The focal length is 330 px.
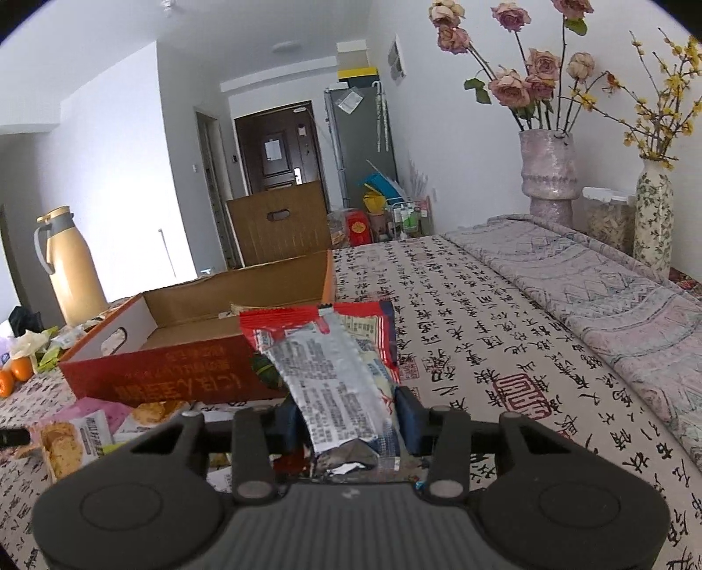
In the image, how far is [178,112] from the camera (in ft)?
7.941

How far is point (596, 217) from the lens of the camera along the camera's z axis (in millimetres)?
449

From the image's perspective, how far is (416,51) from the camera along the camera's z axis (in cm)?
138.9

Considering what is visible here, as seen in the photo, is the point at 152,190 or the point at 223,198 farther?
the point at 223,198

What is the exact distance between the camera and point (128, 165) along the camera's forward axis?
2.237 metres

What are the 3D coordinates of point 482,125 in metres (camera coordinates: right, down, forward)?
(0.494, -0.723, 1.011)

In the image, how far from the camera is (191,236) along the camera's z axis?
2.721m

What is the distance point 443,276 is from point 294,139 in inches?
181.44

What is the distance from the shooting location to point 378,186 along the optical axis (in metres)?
2.631

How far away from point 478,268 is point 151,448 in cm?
51.2

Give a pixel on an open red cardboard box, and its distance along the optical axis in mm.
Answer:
(176, 373), 262 mm

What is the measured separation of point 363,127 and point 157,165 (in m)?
1.918

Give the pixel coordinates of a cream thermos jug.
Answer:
[70, 268]

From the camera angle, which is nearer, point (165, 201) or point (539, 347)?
point (539, 347)

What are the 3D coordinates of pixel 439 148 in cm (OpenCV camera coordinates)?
(47.4, -91.3, 156.7)

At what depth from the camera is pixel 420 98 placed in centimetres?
160.5

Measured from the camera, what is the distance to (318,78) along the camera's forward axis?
375.8cm

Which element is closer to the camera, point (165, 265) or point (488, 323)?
point (488, 323)

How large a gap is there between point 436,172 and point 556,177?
52.77 inches

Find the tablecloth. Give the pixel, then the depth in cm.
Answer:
(461,316), 36.4 cm
